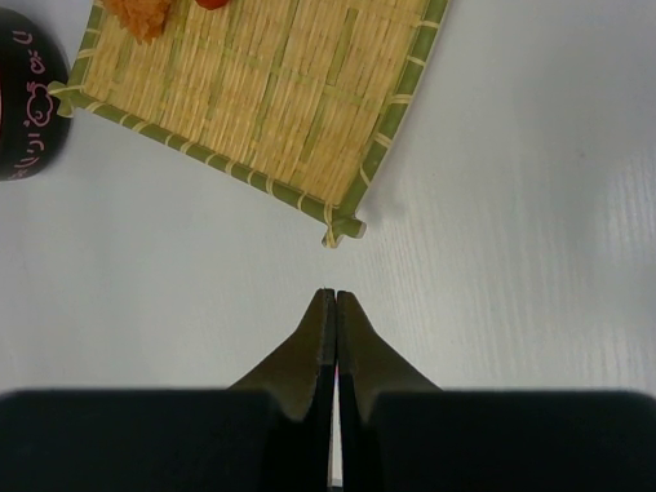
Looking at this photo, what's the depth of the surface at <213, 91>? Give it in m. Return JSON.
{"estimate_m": 0.288}
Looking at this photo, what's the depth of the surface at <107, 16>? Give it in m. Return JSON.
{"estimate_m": 0.305}
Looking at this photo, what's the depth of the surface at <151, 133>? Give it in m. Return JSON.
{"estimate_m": 0.305}
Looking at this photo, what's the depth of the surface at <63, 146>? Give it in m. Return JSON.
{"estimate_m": 0.360}
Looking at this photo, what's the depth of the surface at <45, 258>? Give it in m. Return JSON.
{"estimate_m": 0.393}
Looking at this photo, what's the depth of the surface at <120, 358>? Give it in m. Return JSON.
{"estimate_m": 0.377}
